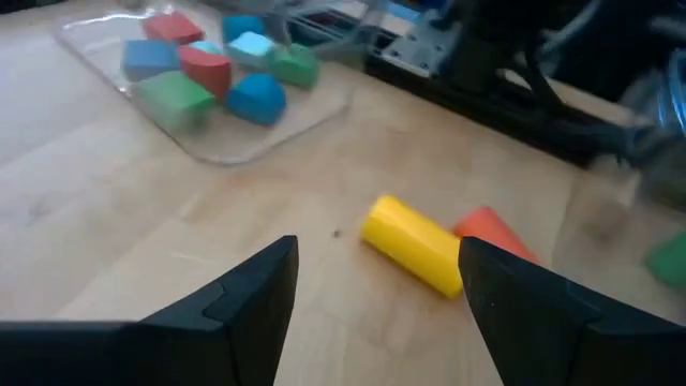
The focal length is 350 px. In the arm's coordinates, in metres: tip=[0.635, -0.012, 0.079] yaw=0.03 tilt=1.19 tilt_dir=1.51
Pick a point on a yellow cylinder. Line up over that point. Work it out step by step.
Yellow cylinder: at (413, 243)
Going straight down, the gripper lands at: (331, 353)
Offset right in the image: about 0.035 m
Offset up in the image: about 0.049 m
Image right, in the arm's axes = (cos(yaw), sin(yaw)) = (cos(0.03), sin(0.03)) = (1.000, 0.030)
Image up, in the arm's axes = (-sin(yaw), cos(yaw)) = (-0.030, 1.000)
Move = offset right * image right + offset up * image up = 0.035 * (1.000, 0.030) + 0.049 * (-0.030, 1.000) = (0.034, 0.050) m
New position = tip + move = (0.635, -0.012) + (0.034, 0.050) = (0.669, 0.038) m
Length of the move = sqrt(0.034^2 + 0.050^2) = 0.060 m
Lined up to begin with (within 0.02 m)? 0.060 >= 0.02, so no
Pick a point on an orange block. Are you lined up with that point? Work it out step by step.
Orange block: at (493, 232)
Going straight down, the gripper lands at: (331, 353)
Offset right in the image: about 0.082 m
Offset up in the image: about 0.061 m
Image right, in the arm's axes = (cos(yaw), sin(yaw)) = (cos(0.03), sin(0.03)) = (1.000, 0.030)
Image up, in the arm's axes = (-sin(yaw), cos(yaw)) = (-0.030, 1.000)
Move = offset right * image right + offset up * image up = 0.082 * (1.000, 0.030) + 0.061 * (-0.030, 1.000) = (0.080, 0.063) m
New position = tip + move = (0.635, -0.012) + (0.080, 0.063) = (0.715, 0.051) m
Length of the move = sqrt(0.080^2 + 0.063^2) = 0.102 m
Lined up (within 0.02 m)? 0.102 >= 0.02, so no
